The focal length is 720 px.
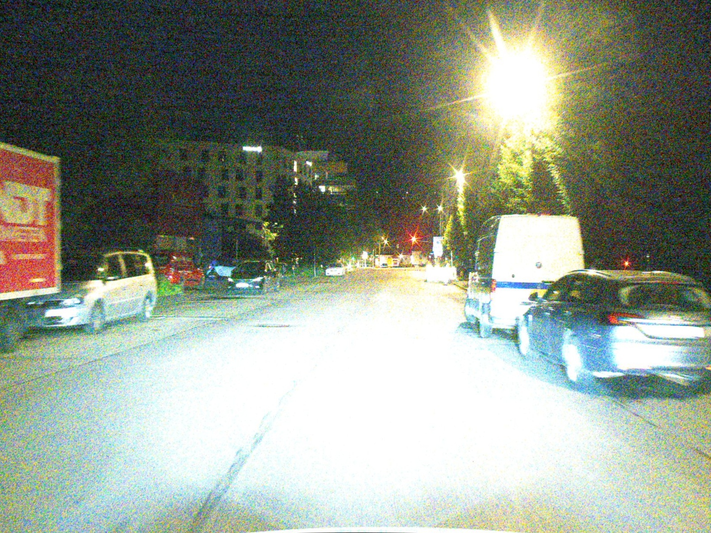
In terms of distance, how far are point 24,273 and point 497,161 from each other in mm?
28811

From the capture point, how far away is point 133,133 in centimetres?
2130

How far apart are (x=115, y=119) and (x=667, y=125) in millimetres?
14068

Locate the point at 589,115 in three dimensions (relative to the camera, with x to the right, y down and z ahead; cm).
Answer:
(732, -450, 2246)

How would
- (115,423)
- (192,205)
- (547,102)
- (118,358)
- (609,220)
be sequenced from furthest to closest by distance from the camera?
(192,205), (547,102), (609,220), (118,358), (115,423)

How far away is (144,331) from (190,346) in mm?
3220

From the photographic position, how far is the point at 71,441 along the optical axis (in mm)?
6129

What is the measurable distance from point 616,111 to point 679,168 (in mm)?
2279

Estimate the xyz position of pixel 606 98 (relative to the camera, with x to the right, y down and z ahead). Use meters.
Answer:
(6.39, -4.06, 18.22)

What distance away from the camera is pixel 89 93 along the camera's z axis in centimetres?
1689

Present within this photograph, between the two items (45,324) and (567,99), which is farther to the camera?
(567,99)

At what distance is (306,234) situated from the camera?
7814 cm

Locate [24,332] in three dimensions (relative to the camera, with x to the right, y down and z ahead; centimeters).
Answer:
(-558, 106, 1209)

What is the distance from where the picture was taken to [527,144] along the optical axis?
30.9 meters

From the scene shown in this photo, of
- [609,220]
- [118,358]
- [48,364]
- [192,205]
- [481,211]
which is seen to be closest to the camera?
[48,364]

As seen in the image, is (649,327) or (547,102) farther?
(547,102)

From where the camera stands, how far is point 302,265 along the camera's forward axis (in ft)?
244

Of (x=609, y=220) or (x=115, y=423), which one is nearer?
(x=115, y=423)

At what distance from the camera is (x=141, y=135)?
2050 centimetres

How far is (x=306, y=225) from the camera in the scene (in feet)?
256

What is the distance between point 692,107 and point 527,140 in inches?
451

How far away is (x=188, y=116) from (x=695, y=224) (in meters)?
13.5

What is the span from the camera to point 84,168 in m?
19.6
